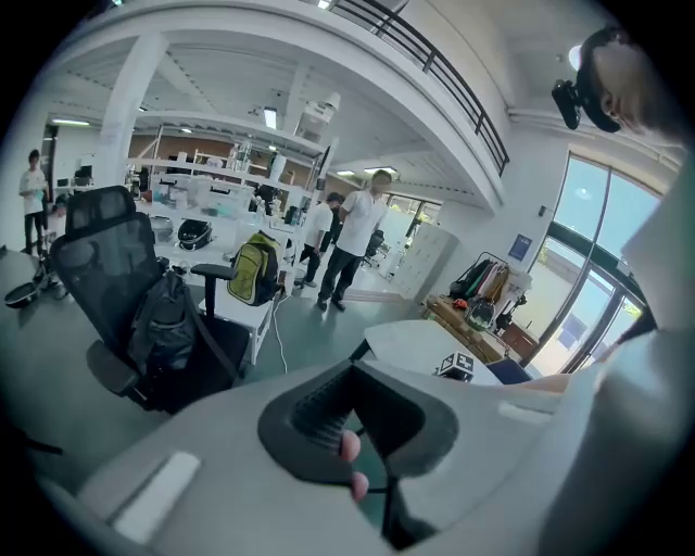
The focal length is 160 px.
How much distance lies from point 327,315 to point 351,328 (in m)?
0.300

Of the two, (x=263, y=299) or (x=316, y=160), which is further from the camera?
(x=316, y=160)

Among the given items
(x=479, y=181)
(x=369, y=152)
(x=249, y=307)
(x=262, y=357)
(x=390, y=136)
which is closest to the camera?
(x=249, y=307)

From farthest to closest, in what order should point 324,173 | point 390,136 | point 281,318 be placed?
point 390,136 → point 281,318 → point 324,173

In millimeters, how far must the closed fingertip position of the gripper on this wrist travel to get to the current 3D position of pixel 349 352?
1454

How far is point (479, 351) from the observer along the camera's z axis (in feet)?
5.302

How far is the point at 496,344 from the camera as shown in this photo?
5.444 ft

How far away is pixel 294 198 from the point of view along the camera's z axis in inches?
213.28

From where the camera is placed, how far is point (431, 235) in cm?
329.1

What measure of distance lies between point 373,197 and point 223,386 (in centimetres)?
168.4

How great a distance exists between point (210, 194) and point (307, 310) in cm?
143.3

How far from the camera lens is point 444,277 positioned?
3.329 metres

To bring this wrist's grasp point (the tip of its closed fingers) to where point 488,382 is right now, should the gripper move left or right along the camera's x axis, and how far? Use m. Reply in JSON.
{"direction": "right", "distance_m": 0.675}

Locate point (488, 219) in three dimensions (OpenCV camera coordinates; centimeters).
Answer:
(274.9, -123.4, 256.5)

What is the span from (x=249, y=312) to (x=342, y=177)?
5108mm

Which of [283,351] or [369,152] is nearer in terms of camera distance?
[283,351]

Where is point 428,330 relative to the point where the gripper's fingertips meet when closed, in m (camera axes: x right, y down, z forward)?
(0.435, 0.217, 0.736)

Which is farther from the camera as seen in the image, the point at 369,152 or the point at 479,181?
the point at 369,152

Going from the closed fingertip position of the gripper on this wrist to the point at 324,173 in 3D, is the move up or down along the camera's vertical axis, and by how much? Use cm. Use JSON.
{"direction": "up", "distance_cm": 100.9}

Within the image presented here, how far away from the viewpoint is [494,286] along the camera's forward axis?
2.087 m

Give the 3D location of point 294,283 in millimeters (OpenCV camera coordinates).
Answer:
(-702, 23, 2080)

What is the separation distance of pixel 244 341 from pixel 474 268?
10.751 ft

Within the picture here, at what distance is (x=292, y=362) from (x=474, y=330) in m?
2.090

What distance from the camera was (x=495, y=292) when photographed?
207.7cm

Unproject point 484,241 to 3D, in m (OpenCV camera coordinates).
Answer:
(2.647, -0.793, 2.625)

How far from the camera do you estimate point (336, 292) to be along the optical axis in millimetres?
1957

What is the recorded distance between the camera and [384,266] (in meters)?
4.476
